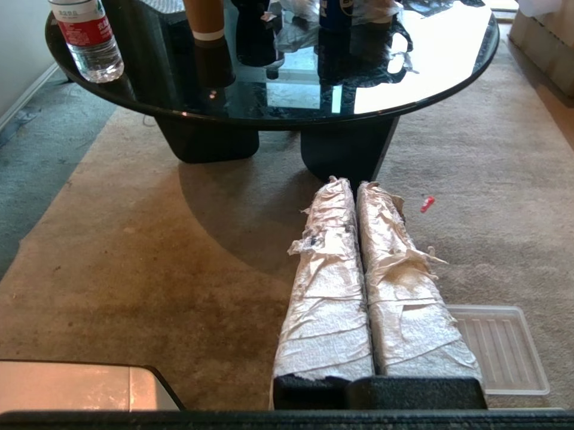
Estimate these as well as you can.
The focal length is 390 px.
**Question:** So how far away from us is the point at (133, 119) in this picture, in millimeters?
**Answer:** 1340 mm.

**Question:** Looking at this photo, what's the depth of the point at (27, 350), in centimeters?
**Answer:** 81.9 cm.

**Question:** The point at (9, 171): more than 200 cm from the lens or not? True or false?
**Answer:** False.

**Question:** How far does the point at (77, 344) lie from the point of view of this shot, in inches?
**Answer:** 32.4 in.

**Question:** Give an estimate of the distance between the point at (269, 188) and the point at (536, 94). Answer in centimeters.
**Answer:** 112.2 cm.

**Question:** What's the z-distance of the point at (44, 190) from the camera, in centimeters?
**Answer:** 112.5 cm.

